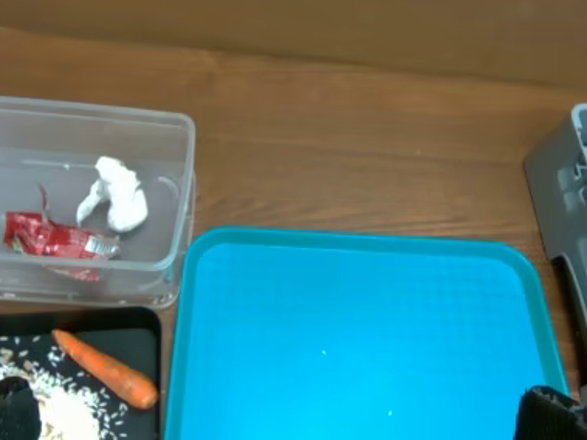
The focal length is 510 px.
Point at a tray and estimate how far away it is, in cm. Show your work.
Pixel: (364, 344)
Edge pixels: (172, 366), (561, 366)
Span in pixels = 561 - 172 = 389 px
Real span ≈ 41.3 cm
Distance from the camera = focal length × real span / span in pixels = 510 × 41.3 / 389 = 54.1 cm
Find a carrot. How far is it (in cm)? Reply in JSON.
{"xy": [124, 380], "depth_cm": 48.0}
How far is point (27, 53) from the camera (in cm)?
70.2
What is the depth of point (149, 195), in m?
0.605
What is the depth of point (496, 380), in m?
0.536
